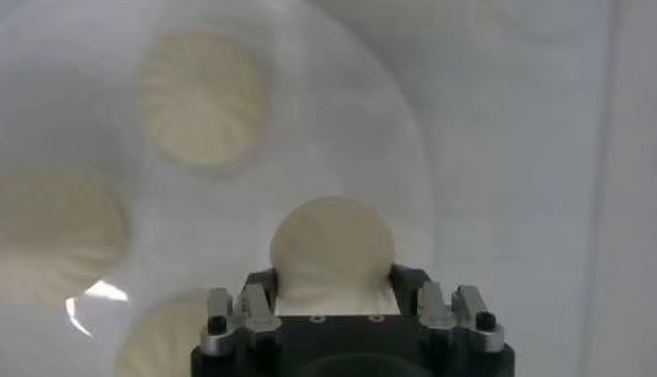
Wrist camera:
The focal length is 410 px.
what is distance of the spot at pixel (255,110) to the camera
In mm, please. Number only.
266

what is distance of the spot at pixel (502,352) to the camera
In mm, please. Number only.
150

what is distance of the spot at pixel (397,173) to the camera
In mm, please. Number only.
289

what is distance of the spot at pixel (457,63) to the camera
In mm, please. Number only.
315

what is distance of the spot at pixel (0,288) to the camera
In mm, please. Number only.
229

